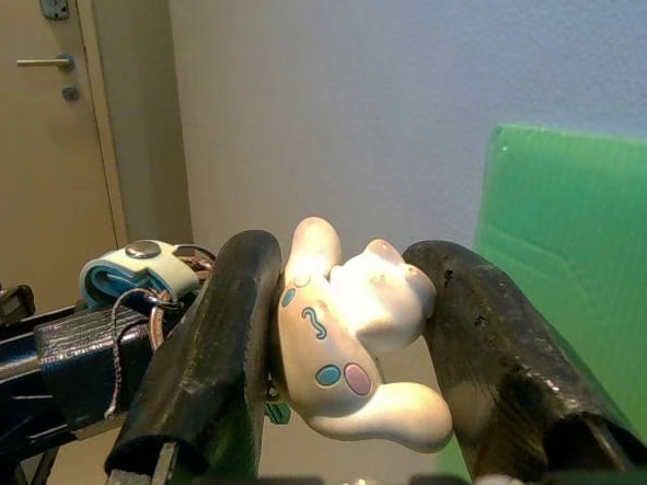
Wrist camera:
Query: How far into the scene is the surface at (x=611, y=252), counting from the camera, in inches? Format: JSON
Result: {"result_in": 5.6}
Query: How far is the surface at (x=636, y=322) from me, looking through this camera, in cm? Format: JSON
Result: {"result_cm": 13.9}
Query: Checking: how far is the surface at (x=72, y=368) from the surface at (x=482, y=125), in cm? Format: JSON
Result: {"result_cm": 18.2}
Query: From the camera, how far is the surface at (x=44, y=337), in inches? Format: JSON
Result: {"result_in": 5.3}
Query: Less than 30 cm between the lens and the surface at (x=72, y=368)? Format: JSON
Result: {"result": true}
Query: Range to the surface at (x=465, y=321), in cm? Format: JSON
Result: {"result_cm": 7.3}
